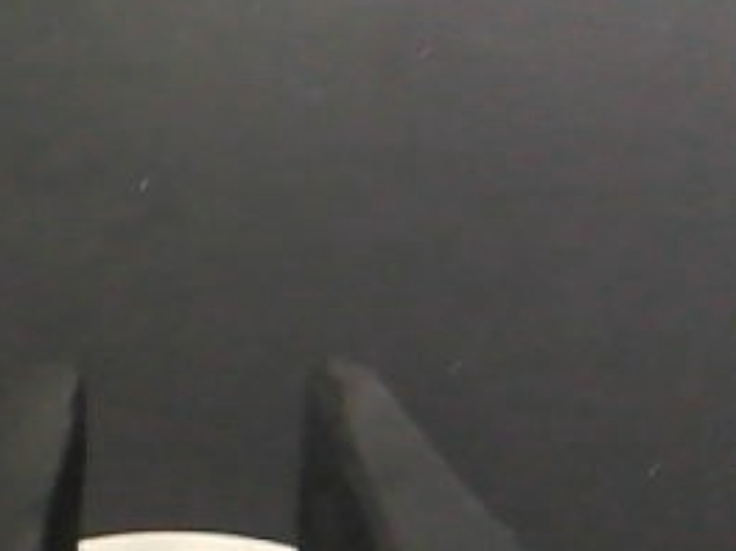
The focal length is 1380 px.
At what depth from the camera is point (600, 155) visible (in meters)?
0.434

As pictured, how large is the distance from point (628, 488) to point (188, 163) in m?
0.156

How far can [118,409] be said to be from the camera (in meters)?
0.319

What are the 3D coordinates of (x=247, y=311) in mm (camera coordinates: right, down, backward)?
(-30, 9, -353)

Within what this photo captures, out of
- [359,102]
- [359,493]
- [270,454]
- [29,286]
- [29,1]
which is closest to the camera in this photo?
[359,493]

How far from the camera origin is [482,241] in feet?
1.277

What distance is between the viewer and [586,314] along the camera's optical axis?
14.55 inches

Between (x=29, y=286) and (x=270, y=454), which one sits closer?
(x=270, y=454)

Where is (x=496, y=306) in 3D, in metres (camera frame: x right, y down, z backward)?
(0.033, 0.007, -0.368)

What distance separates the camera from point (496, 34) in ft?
1.606

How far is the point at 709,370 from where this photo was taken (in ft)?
1.177

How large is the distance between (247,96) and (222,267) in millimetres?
89

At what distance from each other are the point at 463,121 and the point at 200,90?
84 mm

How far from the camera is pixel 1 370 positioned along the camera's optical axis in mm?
324

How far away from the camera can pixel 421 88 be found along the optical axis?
1.487 feet

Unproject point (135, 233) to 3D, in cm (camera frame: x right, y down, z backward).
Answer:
(-6.2, -1.1, -37.3)

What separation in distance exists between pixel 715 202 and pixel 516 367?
10.6cm

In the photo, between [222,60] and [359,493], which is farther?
[222,60]

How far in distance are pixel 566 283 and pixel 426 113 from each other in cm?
8.8

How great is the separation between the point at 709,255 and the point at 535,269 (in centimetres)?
5.1

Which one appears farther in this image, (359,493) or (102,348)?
(102,348)

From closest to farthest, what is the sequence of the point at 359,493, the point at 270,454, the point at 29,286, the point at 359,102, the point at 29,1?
the point at 359,493 → the point at 270,454 → the point at 29,286 → the point at 359,102 → the point at 29,1

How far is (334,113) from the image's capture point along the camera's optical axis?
43.4 cm
